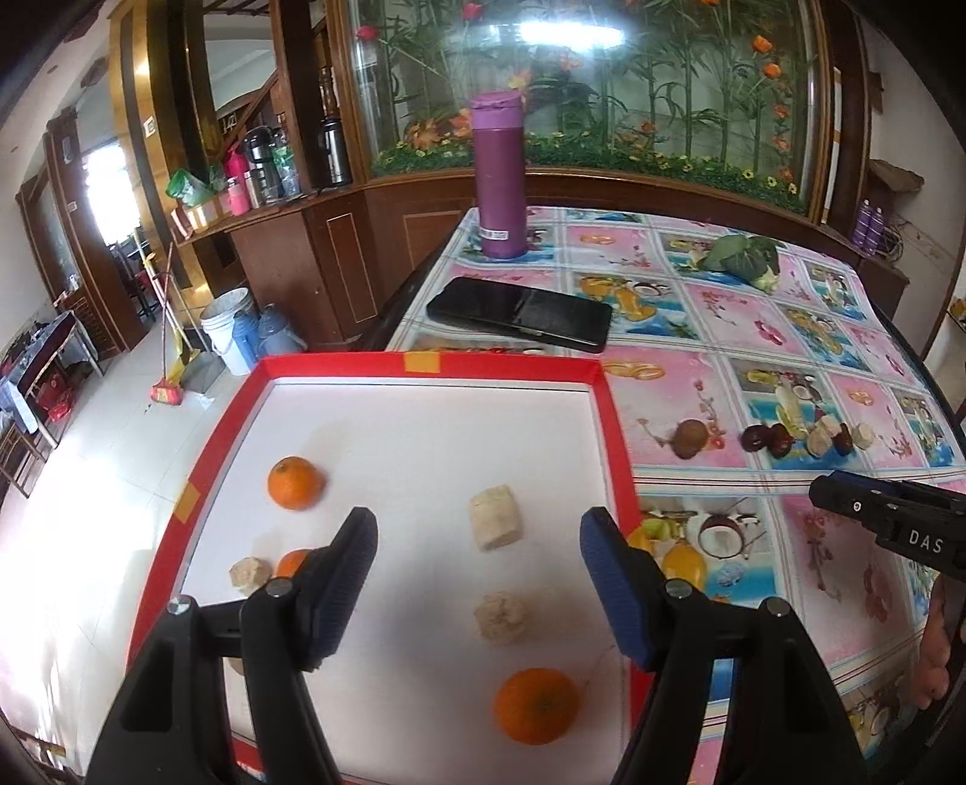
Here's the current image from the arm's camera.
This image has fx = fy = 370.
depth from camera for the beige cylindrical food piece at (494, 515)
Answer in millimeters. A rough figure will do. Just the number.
171
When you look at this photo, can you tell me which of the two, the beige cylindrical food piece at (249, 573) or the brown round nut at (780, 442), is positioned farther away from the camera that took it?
brown round nut
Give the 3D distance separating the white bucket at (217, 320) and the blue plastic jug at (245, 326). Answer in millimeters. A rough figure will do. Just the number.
214
